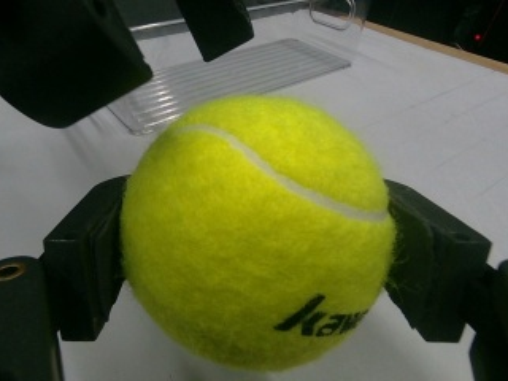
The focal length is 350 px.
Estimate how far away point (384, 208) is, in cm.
6.2
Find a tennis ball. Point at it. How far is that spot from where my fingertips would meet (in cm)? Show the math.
Where the fingertips would meet: pixel (247, 210), depth ~ 11.2 cm
Tennis ball: pixel (259, 230), depth ~ 5.0 cm
Ahead = object depth - fingertip depth = 5.0 - 11.2 = -6.2 cm
Right of the fingertips ~ -0.3 cm
Down from the fingertips ~ -0.1 cm
Distance = sqrt(ahead**2 + right**2 + down**2) = sqrt((-6.2)**2 + (-0.3)**2 + (-0.1)**2) = 6.2 cm
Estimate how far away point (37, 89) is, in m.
0.056
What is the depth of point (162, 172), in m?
0.058
